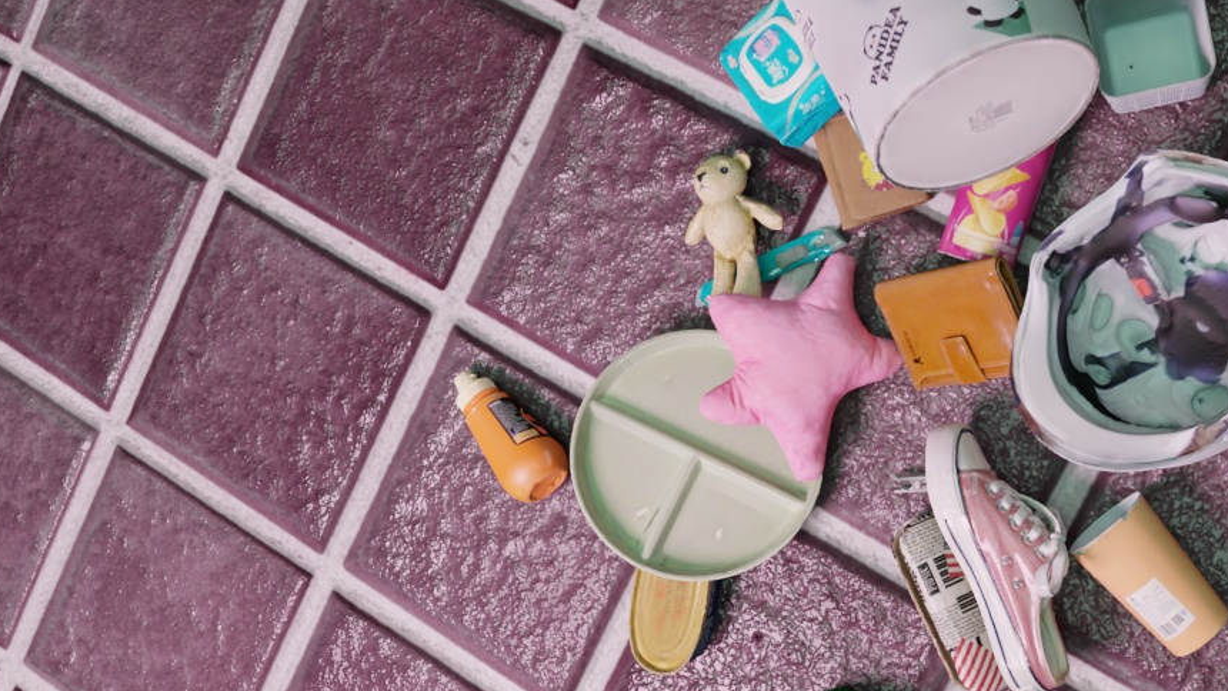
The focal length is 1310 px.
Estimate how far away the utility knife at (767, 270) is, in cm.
121.4
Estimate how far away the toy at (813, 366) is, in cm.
115.4
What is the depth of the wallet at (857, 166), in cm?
117.8
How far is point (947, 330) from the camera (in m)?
1.107
